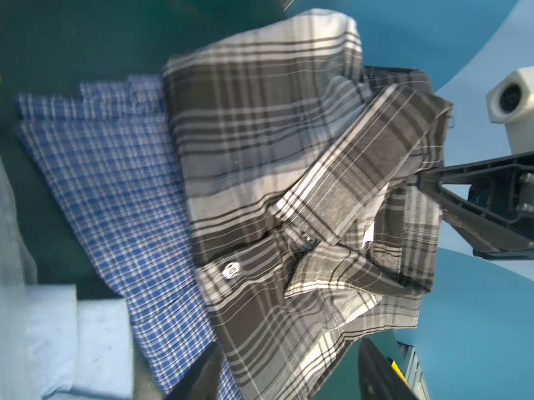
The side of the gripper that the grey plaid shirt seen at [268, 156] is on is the left.
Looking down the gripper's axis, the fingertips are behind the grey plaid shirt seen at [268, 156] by 0.09 meters.
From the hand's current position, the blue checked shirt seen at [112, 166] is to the left.
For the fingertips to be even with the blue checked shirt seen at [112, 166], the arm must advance 0.08 meters.
